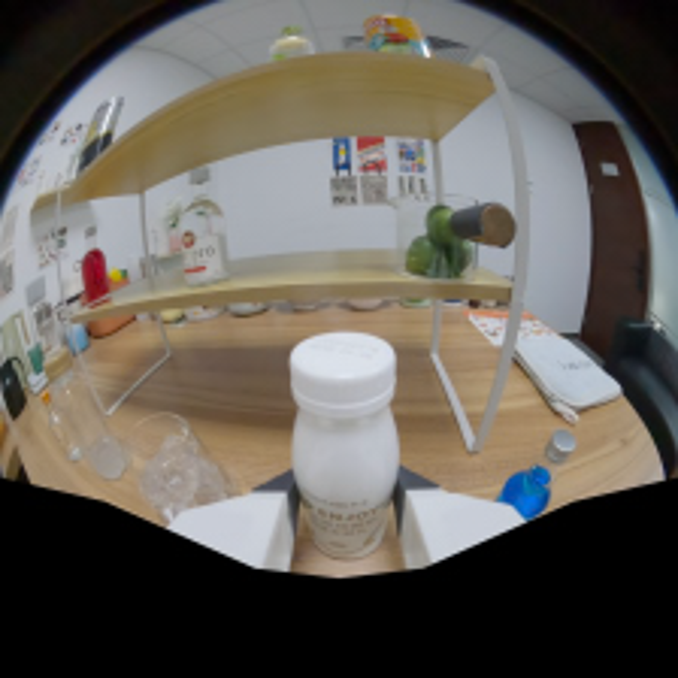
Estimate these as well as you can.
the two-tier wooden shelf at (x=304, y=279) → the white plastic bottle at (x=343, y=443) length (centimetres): 11.6
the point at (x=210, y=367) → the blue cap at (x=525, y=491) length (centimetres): 43.1
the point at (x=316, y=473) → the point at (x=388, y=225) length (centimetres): 196.5
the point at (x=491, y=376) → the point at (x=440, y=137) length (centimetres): 33.2
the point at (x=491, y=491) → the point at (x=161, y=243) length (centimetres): 172.1
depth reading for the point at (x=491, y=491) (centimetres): 17.0
